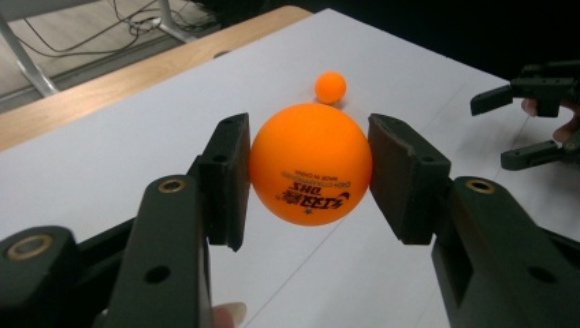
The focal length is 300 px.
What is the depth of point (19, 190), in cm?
27.3
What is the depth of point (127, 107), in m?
0.36
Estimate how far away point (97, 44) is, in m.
1.79
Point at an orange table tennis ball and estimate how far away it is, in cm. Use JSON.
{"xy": [331, 82], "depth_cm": 36.2}
